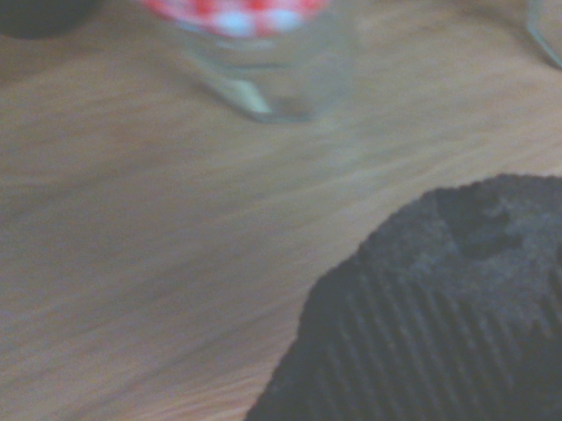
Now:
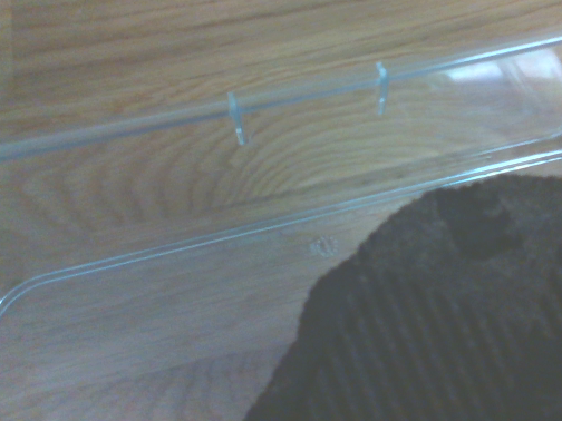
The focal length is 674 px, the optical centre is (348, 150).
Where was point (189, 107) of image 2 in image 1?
out of view
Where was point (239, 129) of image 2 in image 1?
out of view
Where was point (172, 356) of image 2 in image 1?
out of view
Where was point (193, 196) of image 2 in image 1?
out of view
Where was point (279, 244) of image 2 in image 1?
out of view
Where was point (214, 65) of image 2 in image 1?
out of view
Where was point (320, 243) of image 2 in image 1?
out of view
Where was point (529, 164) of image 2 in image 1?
out of view
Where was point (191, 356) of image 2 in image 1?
out of view
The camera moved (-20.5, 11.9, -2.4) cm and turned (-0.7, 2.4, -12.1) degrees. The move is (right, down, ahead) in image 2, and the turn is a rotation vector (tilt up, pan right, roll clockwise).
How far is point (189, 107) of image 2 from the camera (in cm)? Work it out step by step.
Same point in image 1: out of view, so can't triangulate
Estimated depth ≈ 24.7 cm
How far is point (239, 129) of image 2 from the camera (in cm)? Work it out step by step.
Same point in image 1: out of view, so can't triangulate
Estimated depth ≈ 24.6 cm
